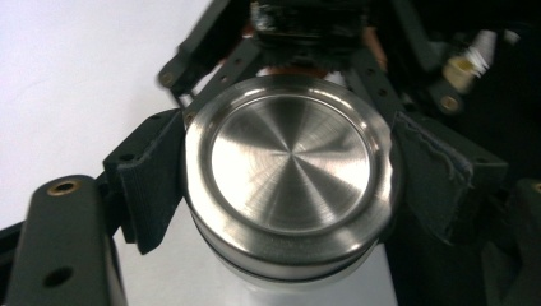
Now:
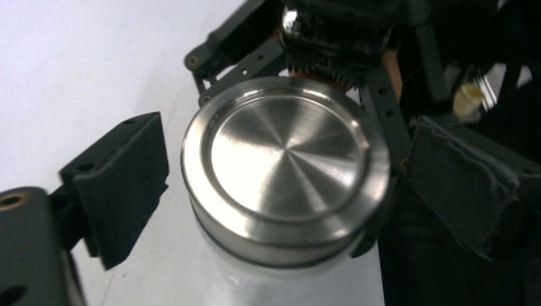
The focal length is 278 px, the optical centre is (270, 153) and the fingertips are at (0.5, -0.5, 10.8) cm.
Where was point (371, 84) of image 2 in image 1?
[358, 67]
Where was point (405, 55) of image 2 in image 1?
[384, 30]
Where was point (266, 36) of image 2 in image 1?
[238, 37]
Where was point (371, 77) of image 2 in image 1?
[356, 59]
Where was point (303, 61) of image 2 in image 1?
[283, 56]
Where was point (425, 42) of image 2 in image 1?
[405, 15]
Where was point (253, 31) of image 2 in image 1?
[223, 34]
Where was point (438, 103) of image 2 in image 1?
[429, 73]
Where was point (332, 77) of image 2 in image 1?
[314, 66]
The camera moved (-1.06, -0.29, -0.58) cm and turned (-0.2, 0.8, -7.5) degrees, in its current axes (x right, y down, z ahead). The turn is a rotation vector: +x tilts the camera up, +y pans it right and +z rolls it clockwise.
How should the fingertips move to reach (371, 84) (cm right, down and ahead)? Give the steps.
Same point in image 1: (358, 67)
Lens distortion: small
Corrected for the turn = (358, 67) rotated by (0.2, -0.8, 7.5) degrees = (364, 78)
Disparity in x = 364 - 371 = -7 px, too small to triangulate
Depth by eye ~ 12.6 cm
Right of the camera = (x - centre x) * depth / focal length = (371 - 270) * 12.6 / 278 = 4.6 cm
Down from the camera = (y - centre y) * depth / focal length = (84 - 153) * 12.6 / 278 = -3.1 cm
From the fingertips = (right, down, depth) - fingertips = (4.6, -3.1, 12.6) - (0.5, -0.5, 10.8) = (4.1, -2.6, 1.8) cm
If I closed now, would that point be between the fingertips? no
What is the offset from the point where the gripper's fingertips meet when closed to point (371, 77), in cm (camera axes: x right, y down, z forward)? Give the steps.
Same point in image 1: (356, 59)
Lens distortion: small
Corrected for the turn = (356, 59) rotated by (0.2, -0.8, 7.5) degrees = (363, 70)
Disparity in x = 363 - 371 = -8 px, too small to triangulate
Depth by eye ~ 12.6 cm
Right of the camera = (x - centre x) * depth / focal length = (371 - 270) * 12.6 / 278 = 4.6 cm
Down from the camera = (y - centre y) * depth / focal length = (77 - 153) * 12.6 / 278 = -3.4 cm
From the fingertips = (right, down, depth) - fingertips = (4.6, -3.4, 12.6) - (0.5, -0.5, 10.8) = (4.1, -2.9, 1.8) cm
If I closed now, would that point be between the fingertips? no
